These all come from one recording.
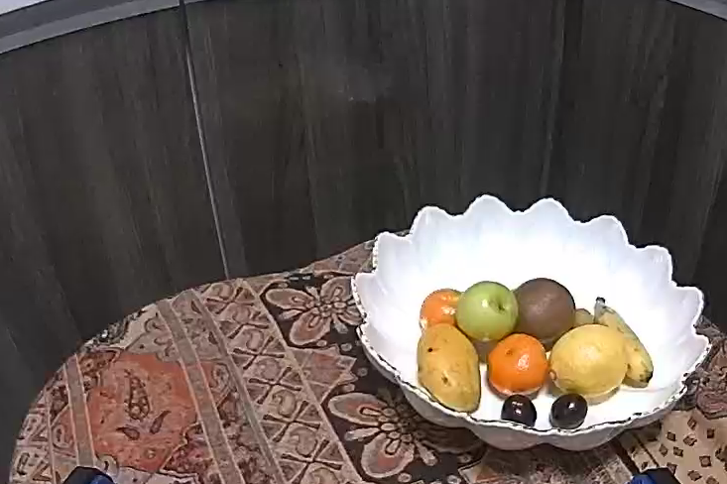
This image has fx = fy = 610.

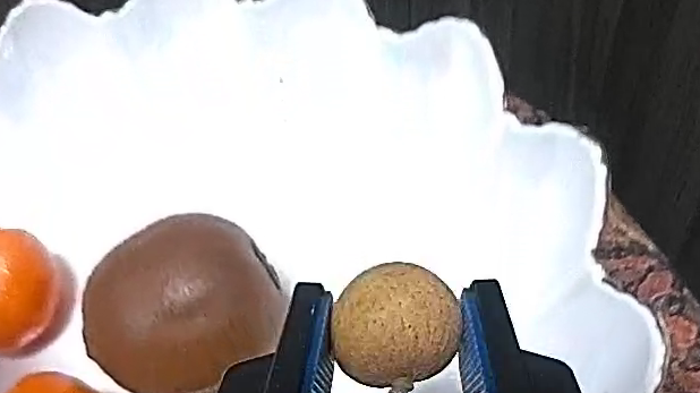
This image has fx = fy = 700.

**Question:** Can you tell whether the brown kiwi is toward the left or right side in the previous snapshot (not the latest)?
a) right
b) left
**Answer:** a)

